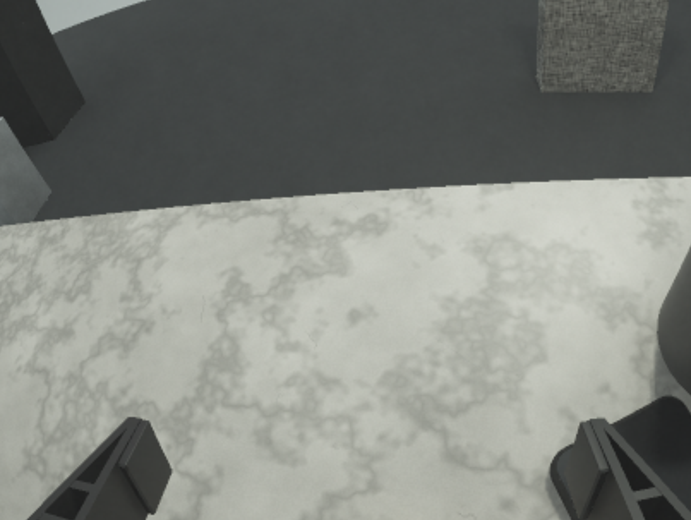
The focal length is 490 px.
In three-dimensional space, how far apart are the point at [486, 95] and the point at [186, 321] in inches? Leave out the unit.
Answer:
75.4
Quick one: depth of the point at [486, 95] in inches? Leave out the unit.
Answer:
74.9
How far away does the point at [114, 153] sit from the point where this was shot in inches? Leave out the unit.
Answer:
88.4
Check which of the point at [273, 376] and the point at [162, 227] is farther from the camera.
Answer:
point at [162, 227]
how far the point at [114, 153] from the point at [273, 376]
Give it in inches. Leave out the unit.
Answer:
94.1
Please report the distance between the lens and the point at [168, 328]. Give it in inches. Leave out the unit.
Answer:
10.4
Guess how far the point at [186, 321] is from the lens. Give it in inches. Leave out the unit.
Answer:
10.5
what depth is the point at [379, 321] at
Give it in inches. Leave out the unit.
Answer:
9.4
